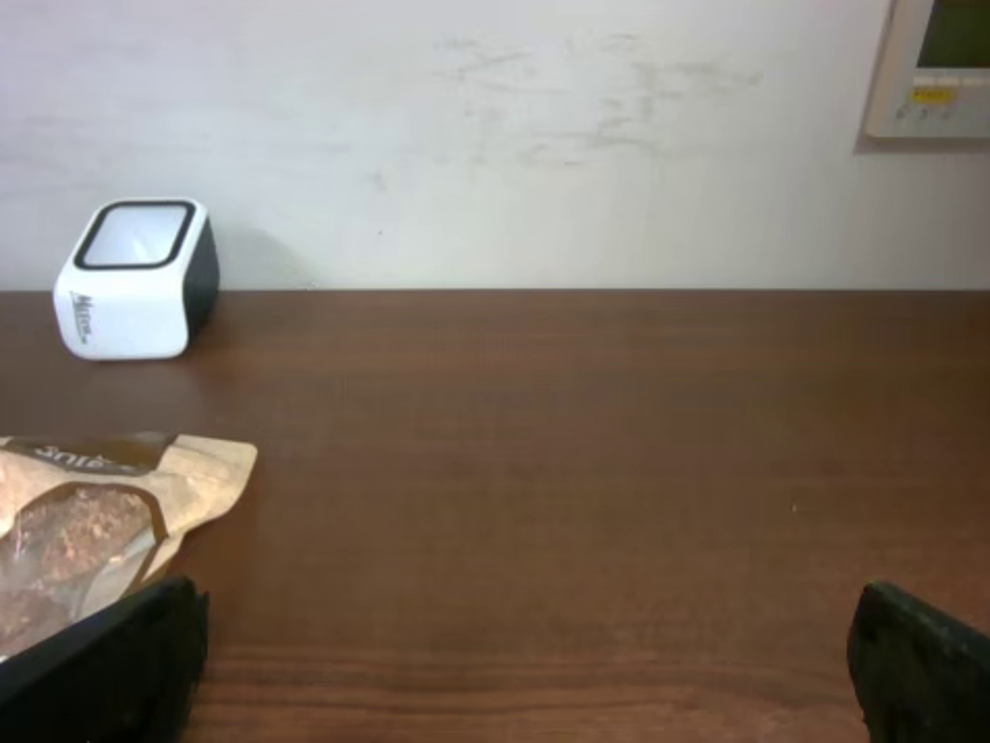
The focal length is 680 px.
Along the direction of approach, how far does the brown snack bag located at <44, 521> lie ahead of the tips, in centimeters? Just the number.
17.0
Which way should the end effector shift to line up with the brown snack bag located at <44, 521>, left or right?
left
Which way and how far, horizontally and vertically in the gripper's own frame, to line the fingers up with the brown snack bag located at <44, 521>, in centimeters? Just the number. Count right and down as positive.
-21.7, 11.6
